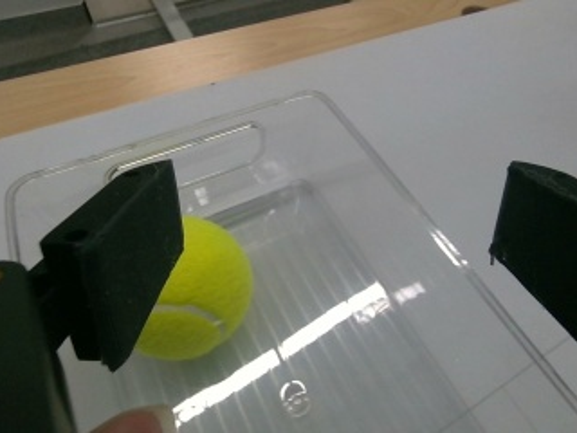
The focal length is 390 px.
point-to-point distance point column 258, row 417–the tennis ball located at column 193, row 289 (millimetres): 76
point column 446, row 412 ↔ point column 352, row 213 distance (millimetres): 127
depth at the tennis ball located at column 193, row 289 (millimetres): 161
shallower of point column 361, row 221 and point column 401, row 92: point column 361, row 221
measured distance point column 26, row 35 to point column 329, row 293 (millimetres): 1754
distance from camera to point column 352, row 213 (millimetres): 259
